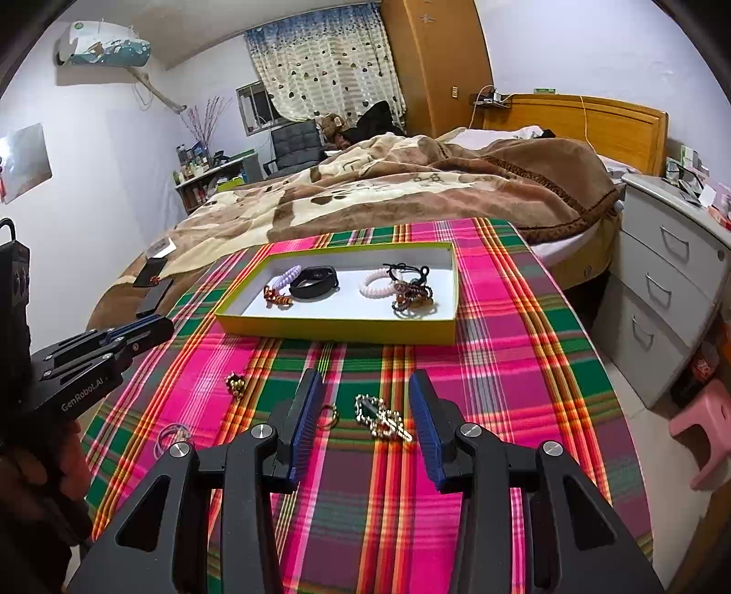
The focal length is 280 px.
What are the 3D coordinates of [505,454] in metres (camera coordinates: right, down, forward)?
(0.040, 0.042, 0.064)

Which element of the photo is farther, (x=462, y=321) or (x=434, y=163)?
(x=434, y=163)

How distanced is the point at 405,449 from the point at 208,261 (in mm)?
769

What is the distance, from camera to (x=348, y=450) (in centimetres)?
19.0

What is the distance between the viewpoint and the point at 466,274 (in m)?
0.34

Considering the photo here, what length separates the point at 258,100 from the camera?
2053 mm

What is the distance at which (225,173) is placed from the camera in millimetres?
2141

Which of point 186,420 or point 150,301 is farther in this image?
point 150,301

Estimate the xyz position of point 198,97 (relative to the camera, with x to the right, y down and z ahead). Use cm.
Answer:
(-165.3, -209.2, 185.5)

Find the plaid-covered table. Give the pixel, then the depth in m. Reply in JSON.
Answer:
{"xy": [502, 365], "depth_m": 0.220}

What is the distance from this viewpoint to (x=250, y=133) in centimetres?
222.4

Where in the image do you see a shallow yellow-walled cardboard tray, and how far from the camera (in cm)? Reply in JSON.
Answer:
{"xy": [338, 330], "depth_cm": 27.1}

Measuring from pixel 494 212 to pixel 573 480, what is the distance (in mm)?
673

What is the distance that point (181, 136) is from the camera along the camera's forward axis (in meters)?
1.99

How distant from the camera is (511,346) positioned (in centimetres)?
23.4

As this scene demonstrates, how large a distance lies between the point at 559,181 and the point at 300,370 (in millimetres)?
845

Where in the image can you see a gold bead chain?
[381,418]

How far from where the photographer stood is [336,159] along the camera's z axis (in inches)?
54.64

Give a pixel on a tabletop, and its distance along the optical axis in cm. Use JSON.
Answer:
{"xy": [525, 365], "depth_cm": 21.3}

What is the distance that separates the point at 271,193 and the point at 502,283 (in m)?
1.19

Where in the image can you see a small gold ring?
(327, 415)

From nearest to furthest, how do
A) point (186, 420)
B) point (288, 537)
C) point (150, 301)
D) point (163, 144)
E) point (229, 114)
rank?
point (288, 537)
point (186, 420)
point (150, 301)
point (163, 144)
point (229, 114)
